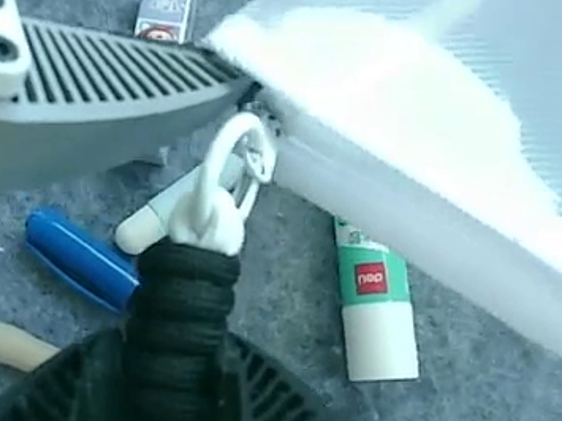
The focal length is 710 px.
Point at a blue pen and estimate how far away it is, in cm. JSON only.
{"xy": [81, 258], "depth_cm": 21.3}
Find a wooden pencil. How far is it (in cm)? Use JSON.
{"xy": [13, 344], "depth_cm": 20.9}
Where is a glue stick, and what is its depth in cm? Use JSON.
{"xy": [374, 303], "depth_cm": 20.0}
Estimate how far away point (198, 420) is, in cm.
11.8
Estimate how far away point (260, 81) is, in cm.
14.8
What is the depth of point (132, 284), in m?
0.210
